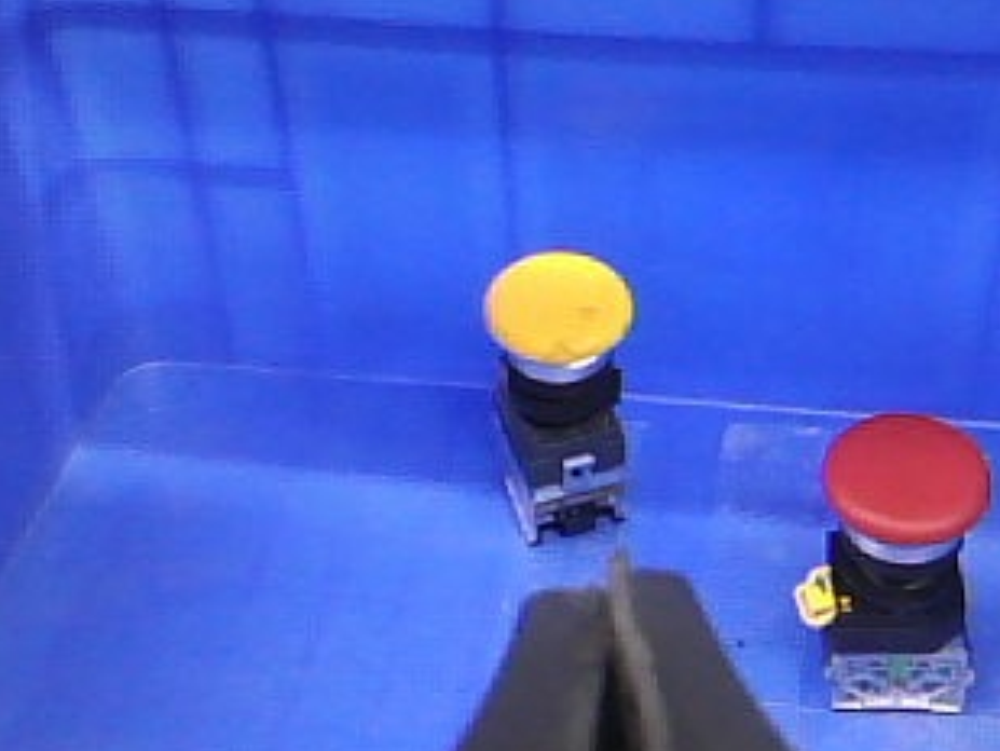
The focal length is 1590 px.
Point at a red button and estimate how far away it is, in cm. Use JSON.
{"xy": [907, 480], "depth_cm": 36.7}
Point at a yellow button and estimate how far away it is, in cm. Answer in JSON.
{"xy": [558, 302], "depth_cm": 41.5}
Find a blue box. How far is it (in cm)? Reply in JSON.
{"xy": [46, 571], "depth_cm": 44.8}
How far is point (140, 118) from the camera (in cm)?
45.4
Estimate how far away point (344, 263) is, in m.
0.477
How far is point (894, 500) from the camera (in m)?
0.363
